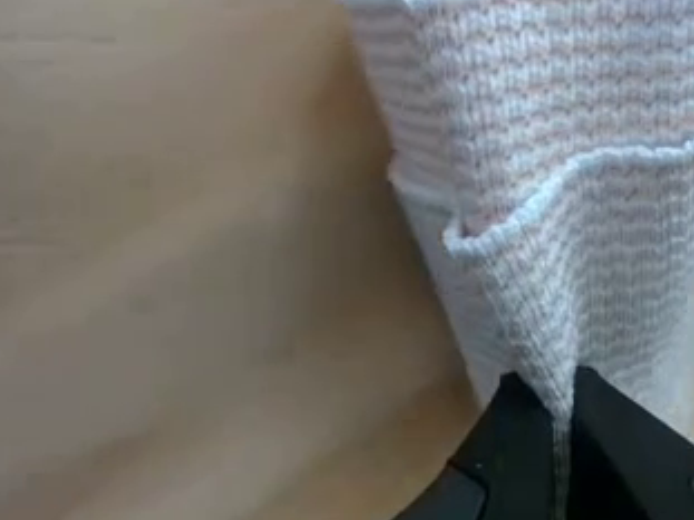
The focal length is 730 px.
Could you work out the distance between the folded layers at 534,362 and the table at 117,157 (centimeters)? About 6.6 centimeters.
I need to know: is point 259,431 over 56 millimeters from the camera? Yes
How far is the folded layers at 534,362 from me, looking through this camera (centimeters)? About 9.6 centimeters.
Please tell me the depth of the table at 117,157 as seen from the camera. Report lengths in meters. I'd estimate 0.110 meters.
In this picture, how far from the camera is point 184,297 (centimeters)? About 12.1 centimeters from the camera.
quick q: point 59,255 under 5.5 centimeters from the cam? No
